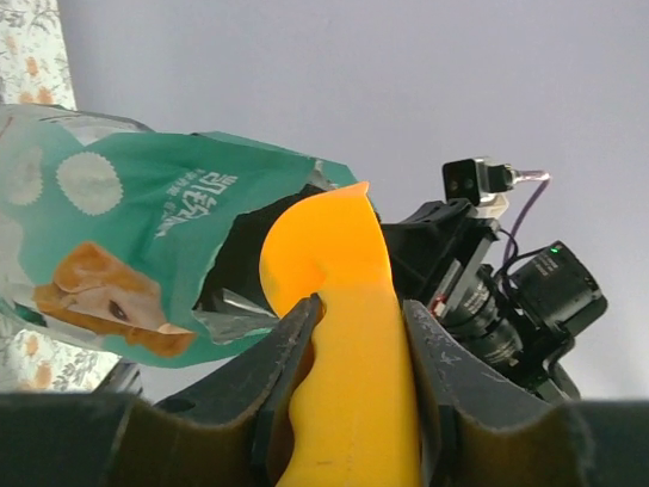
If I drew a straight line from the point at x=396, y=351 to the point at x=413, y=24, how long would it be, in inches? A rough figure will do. approximately 27 inches
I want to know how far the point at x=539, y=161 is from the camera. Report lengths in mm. approximately 733 millimeters
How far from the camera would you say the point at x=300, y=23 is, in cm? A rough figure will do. approximately 70 centimeters
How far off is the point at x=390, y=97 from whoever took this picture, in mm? approximately 722 millimeters
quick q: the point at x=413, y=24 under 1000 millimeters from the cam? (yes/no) yes
